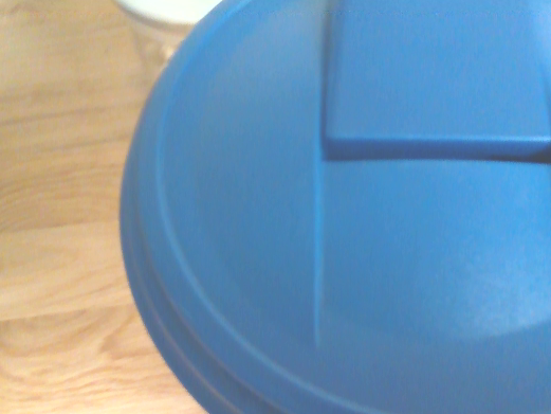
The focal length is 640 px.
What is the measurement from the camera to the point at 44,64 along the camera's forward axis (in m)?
0.416

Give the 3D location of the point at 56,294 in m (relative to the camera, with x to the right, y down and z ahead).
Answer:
(-0.119, 0.048, 0.351)

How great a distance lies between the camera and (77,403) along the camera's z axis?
12.86 inches

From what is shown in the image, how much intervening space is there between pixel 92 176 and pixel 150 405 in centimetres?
13.9

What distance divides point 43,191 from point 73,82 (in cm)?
7.7

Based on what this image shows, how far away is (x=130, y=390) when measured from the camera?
33.0 cm

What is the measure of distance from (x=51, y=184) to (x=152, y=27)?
0.512 ft

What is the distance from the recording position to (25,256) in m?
0.360

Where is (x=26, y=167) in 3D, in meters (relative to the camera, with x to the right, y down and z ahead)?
(-0.146, -0.023, 0.384)

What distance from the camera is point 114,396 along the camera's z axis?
32.9 cm

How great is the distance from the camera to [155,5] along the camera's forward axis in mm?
251

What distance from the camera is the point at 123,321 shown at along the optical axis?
34.6 cm

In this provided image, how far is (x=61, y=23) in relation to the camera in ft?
1.411

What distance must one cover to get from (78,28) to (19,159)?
0.101m

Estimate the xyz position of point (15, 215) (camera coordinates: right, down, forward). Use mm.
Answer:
(-148, 5, 371)

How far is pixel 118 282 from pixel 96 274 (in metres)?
0.013

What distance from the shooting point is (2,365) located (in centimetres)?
33.4

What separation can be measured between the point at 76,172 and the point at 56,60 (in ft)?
0.271
